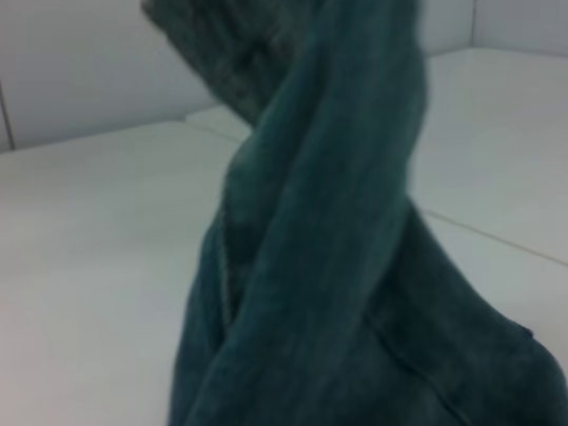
<question>Distance from camera: which is greater, the point at x=505, y=216 or the point at x=93, y=85?</question>
<answer>the point at x=93, y=85</answer>
<question>camera-to-point at x=496, y=35 minus camera-to-point at x=184, y=244? Don't use digits.</question>
<answer>sixty-three centimetres</answer>
<question>What is the distance between the camera and the point at x=22, y=209? Don't use digits.</question>
<answer>fifty-five centimetres</answer>
<question>How far does the camera sit from the point at x=495, y=253? Don't use digits.</question>
<answer>forty-four centimetres</answer>
